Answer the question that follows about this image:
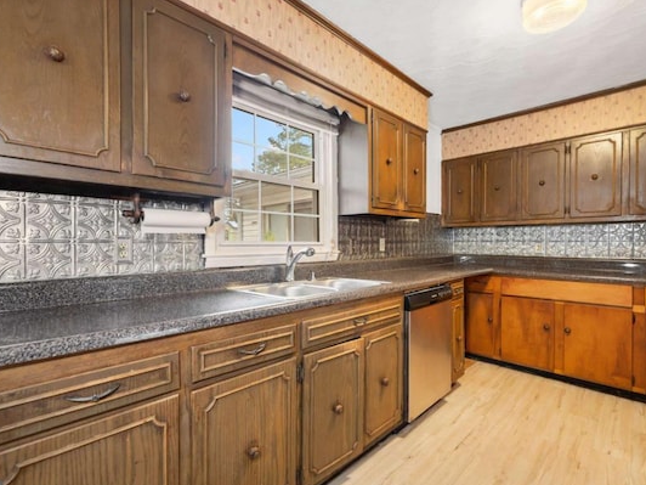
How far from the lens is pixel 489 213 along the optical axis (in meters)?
3.60

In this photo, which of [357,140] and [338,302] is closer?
[338,302]

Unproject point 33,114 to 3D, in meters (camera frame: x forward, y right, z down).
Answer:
(1.01, -0.92, -0.40)

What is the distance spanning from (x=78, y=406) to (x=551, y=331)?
11.0 ft

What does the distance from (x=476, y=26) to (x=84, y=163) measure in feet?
7.55

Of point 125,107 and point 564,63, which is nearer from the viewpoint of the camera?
point 125,107

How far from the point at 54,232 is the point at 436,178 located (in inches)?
145

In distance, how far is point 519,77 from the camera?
2744 mm

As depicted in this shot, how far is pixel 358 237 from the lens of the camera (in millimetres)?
2758

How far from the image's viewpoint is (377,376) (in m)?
1.82

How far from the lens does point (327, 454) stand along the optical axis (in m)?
1.53

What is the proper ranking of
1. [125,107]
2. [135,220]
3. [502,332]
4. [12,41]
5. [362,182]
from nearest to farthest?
1. [12,41]
2. [125,107]
3. [135,220]
4. [362,182]
5. [502,332]

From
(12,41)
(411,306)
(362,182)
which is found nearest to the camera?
(12,41)

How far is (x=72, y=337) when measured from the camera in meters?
0.82

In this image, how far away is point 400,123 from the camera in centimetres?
266

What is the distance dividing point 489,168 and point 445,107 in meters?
0.85

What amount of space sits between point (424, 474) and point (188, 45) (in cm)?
235

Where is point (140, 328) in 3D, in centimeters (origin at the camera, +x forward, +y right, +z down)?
(94, -54, 26)

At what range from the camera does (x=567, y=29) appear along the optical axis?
213 cm

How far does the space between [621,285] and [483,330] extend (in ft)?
3.68

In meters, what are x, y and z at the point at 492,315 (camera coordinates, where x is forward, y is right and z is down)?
(3.20, 1.64, 0.71)

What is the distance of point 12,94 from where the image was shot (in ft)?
3.17

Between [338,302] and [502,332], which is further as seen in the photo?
[502,332]
